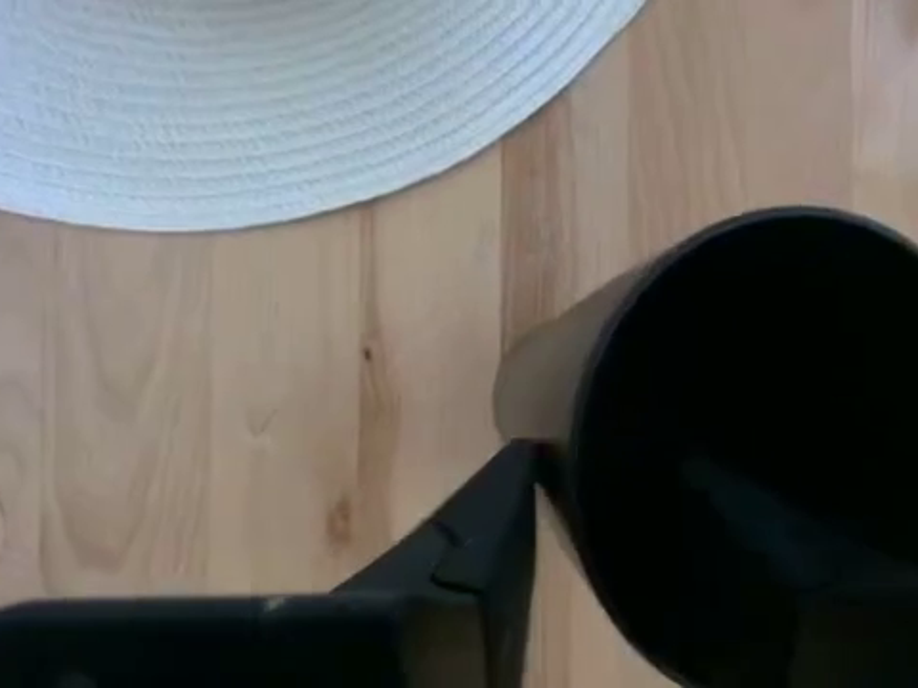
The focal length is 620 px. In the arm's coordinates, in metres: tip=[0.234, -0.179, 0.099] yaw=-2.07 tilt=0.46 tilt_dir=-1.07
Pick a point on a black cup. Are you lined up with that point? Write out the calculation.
Black cup: pixel (762, 394)
Where the gripper would land: (484, 416)
Offset right in the picture ≈ 0.057 m
Offset up in the picture ≈ 0.010 m
Picture right, in the arm's axes = (cos(yaw), sin(yaw)) = (cos(-2.07), sin(-2.07)) = (-0.479, -0.878)
Picture up, in the arm's axes = (-sin(yaw), cos(yaw)) = (0.878, -0.479)
Move = offset right · picture right + offset up · picture up = 0.057 · (-0.479, -0.878) + 0.010 · (0.878, -0.479) = (-0.019, -0.055) m
Target = tip + move = (0.234, -0.179) + (-0.019, -0.055) = (0.215, -0.234) m
Length of the move = √((-0.019)² + (-0.055)²) = 0.058 m
Lined up (within 0.02 m)? 0.058 ≥ 0.02, so no
